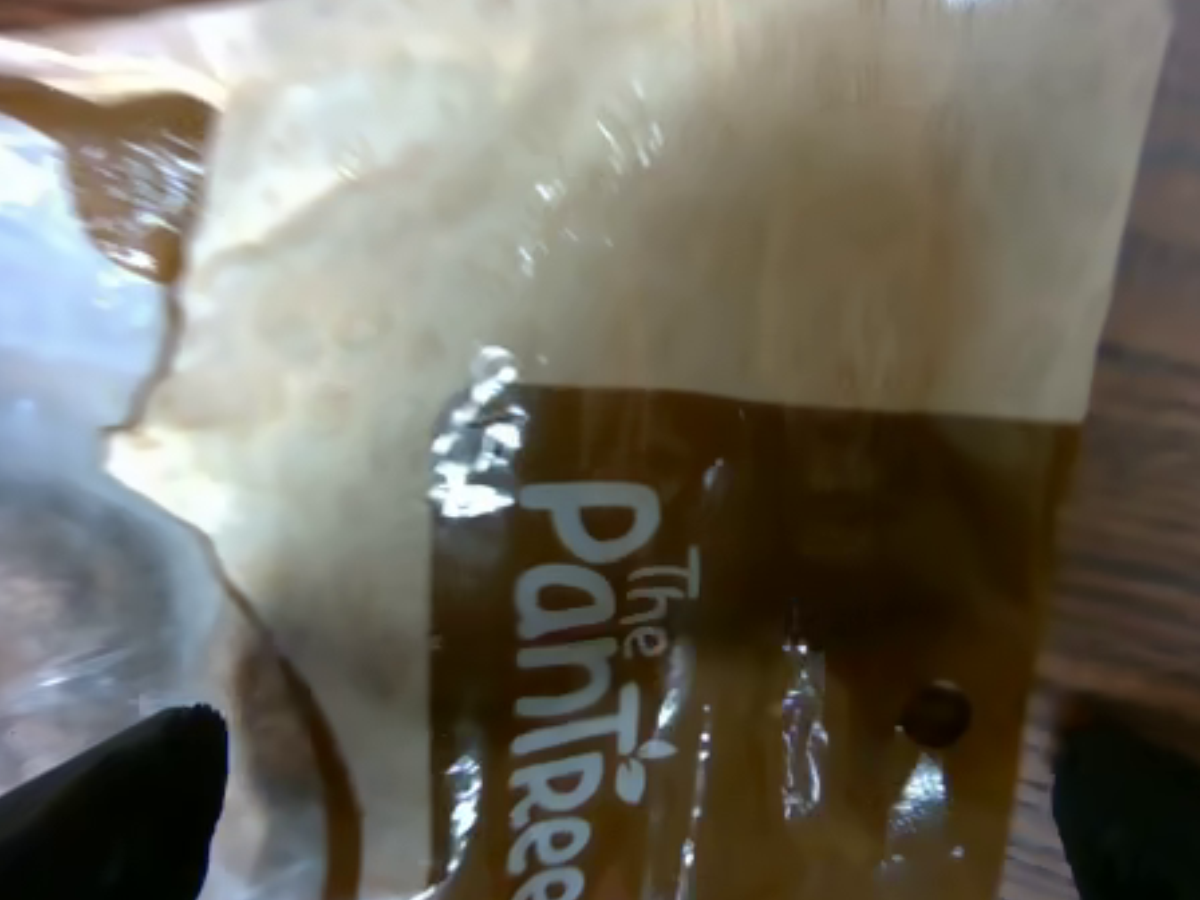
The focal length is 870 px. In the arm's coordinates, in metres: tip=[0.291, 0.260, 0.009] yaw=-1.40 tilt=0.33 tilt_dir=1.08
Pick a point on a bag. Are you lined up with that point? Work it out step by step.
Bag: at (604, 432)
Going straight down, the gripper lands at: (667, 710)
Offset right in the picture ≈ -0.006 m
Offset up in the picture ≈ 0.036 m
Picture right, in the arm's axes = (cos(yaw), sin(yaw)) = (cos(-1.40), sin(-1.40)) = (0.170, -0.985)
Picture up, in the arm's axes = (-sin(yaw), cos(yaw)) = (0.985, 0.170)
Move = offset right · picture right + offset up · picture up = -0.006 · (0.170, -0.985) + 0.036 · (0.985, 0.170) = (0.034, 0.012) m
New position = tip + move = (0.291, 0.260) + (0.034, 0.012) = (0.325, 0.272) m
Distance to move = √(0.034² + 0.012²) = 0.036 m
Lined up (within 0.02 m)? 0.036 ≥ 0.02, so no
